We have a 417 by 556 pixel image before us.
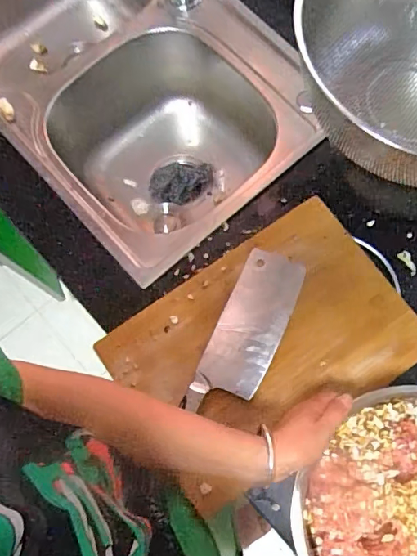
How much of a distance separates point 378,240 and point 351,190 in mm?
82

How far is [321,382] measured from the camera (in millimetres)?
559

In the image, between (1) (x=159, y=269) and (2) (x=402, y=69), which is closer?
(2) (x=402, y=69)

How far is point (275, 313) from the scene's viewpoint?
23.56 inches

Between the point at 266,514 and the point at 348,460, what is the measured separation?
13.8cm

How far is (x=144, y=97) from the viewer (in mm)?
900

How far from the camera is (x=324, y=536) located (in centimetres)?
44.6

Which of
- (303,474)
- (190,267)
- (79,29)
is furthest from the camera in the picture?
(79,29)

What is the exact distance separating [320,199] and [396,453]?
13.64 inches

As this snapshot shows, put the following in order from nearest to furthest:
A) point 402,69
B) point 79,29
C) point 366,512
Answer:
point 366,512 → point 402,69 → point 79,29

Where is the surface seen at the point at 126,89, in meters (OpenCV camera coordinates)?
(-0.130, -0.315, 0.896)

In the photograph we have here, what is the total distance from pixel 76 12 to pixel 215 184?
0.476 m

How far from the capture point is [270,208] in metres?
0.670

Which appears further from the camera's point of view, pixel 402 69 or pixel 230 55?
pixel 230 55

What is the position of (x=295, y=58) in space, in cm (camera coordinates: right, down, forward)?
(14.1, -32.1, 74.8)

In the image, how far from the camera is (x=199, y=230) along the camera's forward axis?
0.677 m

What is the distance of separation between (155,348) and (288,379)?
17.0 cm

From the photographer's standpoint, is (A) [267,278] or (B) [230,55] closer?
(A) [267,278]

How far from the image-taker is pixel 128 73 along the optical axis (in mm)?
883

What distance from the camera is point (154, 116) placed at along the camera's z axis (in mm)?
911

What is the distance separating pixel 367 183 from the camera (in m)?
0.612

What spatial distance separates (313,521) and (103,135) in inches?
28.67

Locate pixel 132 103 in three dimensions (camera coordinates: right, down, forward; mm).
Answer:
(-120, -295, 904)
